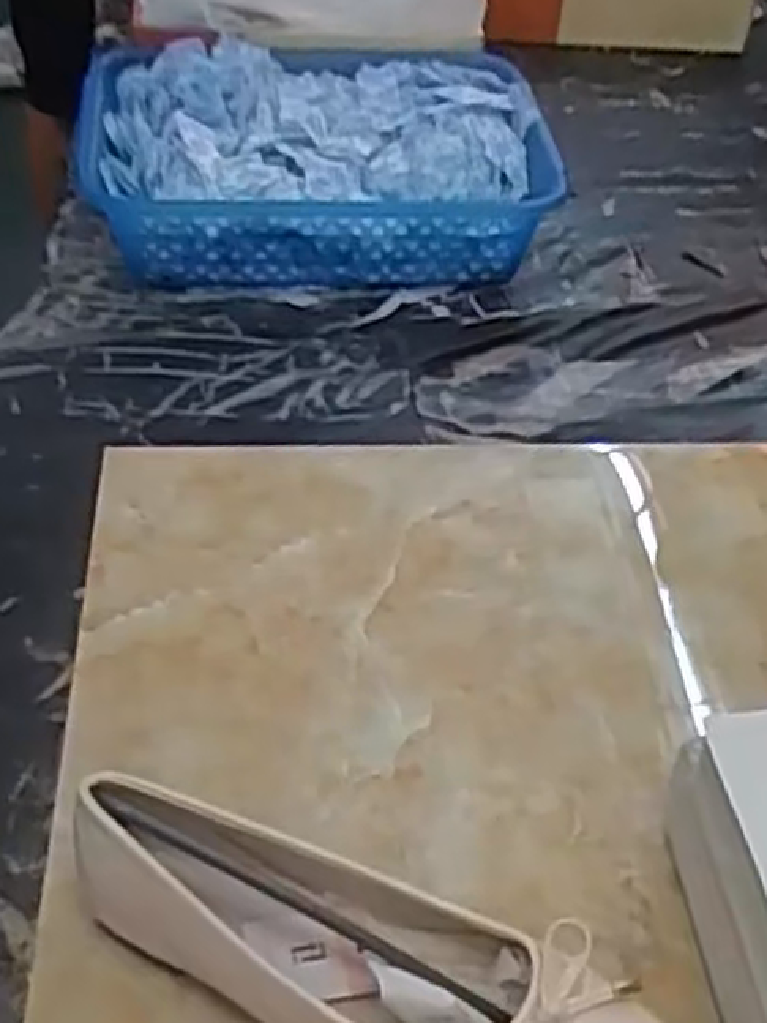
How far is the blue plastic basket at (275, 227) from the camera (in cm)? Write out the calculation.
Endpoints: (72, 165), (564, 165)
Physical size ≈ 37.0 cm
Apparent size = 564 − 72 = 492 px
Focal length ≈ 1230 px
Depth = focal length × physical size ÷ apparent size = 1230 × 37.0 ÷ 492 = 92.5 cm
